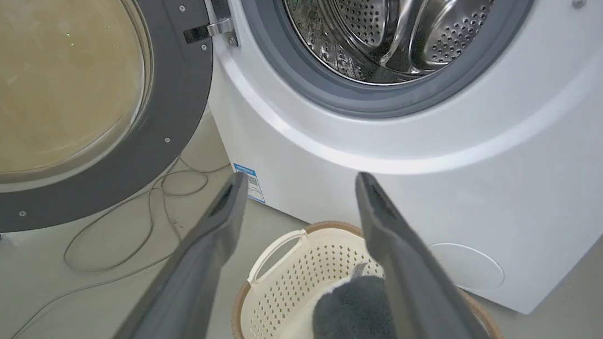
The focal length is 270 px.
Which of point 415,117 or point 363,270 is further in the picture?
point 363,270

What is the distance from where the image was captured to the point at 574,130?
9.50 inches

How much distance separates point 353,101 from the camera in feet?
1.237

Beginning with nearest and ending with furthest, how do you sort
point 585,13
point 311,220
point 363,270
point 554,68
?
point 585,13
point 554,68
point 363,270
point 311,220

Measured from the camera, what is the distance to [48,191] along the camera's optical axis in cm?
35.2

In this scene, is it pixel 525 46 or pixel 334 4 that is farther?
pixel 334 4

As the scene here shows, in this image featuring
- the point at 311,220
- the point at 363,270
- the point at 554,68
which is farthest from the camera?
the point at 311,220

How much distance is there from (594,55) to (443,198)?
20.9 centimetres

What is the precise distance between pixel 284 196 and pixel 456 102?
1.249ft

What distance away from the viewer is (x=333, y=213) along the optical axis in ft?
1.741

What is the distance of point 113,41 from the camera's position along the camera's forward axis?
332 millimetres

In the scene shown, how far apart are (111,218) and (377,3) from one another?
0.887 meters

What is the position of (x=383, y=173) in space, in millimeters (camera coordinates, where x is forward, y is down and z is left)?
(396, 5, -119)

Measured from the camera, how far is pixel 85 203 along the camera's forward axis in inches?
15.38

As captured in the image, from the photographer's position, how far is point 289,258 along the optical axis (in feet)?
1.421

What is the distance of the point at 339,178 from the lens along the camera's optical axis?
1.497 feet

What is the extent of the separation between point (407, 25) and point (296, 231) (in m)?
0.523

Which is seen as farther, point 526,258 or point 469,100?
point 526,258

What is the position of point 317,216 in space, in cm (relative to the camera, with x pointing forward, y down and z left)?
(57.2, 10.0, -3.4)

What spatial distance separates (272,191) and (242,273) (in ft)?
0.602

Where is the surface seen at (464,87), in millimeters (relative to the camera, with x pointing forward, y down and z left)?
(291, -88, -177)

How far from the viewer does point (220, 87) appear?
0.489m

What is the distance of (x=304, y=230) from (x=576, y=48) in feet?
1.219
